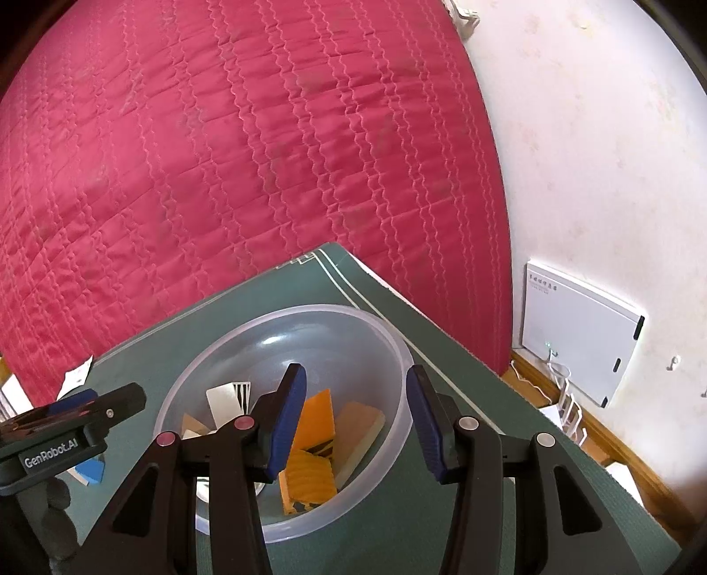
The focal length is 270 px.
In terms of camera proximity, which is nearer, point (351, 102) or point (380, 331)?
point (380, 331)

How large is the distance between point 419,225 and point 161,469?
0.598 metres

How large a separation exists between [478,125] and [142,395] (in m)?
0.778

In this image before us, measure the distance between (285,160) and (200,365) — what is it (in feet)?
1.269

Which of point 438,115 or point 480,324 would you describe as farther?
point 480,324

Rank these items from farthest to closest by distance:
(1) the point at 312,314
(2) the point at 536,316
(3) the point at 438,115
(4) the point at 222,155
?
1. (2) the point at 536,316
2. (3) the point at 438,115
3. (4) the point at 222,155
4. (1) the point at 312,314

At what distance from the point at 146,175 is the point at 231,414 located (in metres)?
0.470

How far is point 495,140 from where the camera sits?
22.20 inches

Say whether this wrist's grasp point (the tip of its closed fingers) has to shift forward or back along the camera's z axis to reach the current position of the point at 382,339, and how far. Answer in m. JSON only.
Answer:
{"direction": "forward", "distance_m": 0.078}

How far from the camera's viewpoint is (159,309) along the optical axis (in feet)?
1.510

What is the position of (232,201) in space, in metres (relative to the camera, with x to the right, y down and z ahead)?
(-0.229, -0.183, 0.445)

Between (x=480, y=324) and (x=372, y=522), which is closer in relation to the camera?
(x=372, y=522)

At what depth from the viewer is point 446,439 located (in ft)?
0.228

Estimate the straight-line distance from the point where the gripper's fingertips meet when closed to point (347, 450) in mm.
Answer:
59

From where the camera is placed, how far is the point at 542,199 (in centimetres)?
53.3

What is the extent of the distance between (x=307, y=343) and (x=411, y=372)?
0.168m

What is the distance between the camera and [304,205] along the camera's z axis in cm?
49.3

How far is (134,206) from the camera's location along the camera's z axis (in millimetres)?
372

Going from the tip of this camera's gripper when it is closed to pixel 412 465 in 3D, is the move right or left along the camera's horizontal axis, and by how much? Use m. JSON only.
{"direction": "right", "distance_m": 0.035}

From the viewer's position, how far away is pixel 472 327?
0.748 meters

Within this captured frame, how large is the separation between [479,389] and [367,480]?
0.355 feet

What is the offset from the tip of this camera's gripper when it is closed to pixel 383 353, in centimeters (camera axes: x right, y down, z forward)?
(2.0, 0.4, 7.5)

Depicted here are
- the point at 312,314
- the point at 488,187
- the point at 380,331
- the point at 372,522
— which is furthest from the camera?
the point at 488,187

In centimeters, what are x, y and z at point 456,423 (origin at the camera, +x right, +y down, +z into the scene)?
(3.2, 3.9, 7.6)

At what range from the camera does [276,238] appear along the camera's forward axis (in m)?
0.500

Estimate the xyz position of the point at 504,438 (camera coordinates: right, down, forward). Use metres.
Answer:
(0.048, 0.045, 0.071)

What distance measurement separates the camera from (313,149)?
17.85 inches
